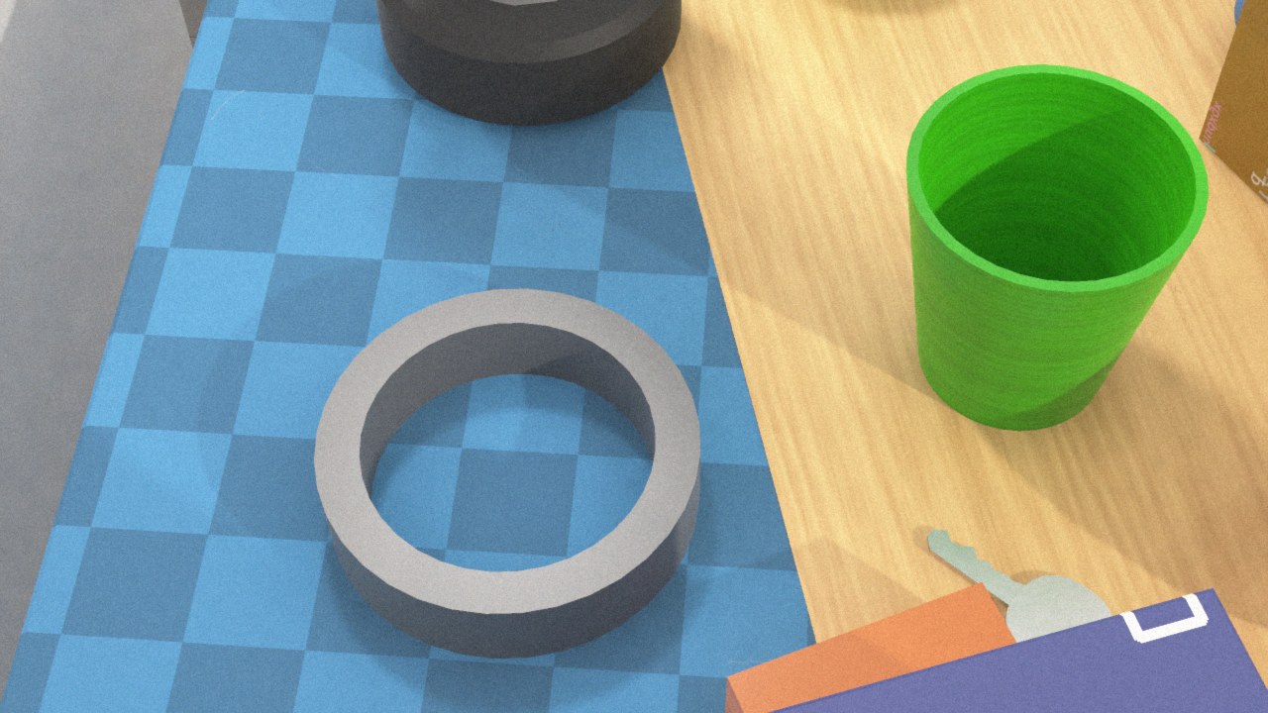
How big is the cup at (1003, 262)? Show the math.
Real size ≈ 9.4 cm
Endpoints: (928, 382), (1118, 80)
Size in pixels = √((1118 − 928)² + (382 − 80)²) = 357 px
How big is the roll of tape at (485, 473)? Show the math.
Real size ≈ 9.8 cm
Endpoints: (315, 473), (699, 473)
Size in pixels = 699 − 315 = 384 px
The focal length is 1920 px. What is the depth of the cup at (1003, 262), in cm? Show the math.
Distance from the camera = focal length × real size / size in pixels = 1920 × 9.4 / 357 = 50.6 cm
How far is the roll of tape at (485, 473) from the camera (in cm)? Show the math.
Distance from the camera = focal length × real size / size in pixels = 1920 × 9.8 / 384 = 49.0 cm
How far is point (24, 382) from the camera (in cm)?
72.7
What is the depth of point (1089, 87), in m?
0.492
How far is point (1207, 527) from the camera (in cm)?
50.1
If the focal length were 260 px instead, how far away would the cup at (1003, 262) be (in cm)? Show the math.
Distance from the camera = focal length × real size / size in pixels = 260 × 9.4 / 357 = 6.8 cm
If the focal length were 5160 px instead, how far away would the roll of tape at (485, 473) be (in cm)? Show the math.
Distance from the camera = focal length × real size / size in pixels = 5160 × 9.8 / 384 = 131.7 cm
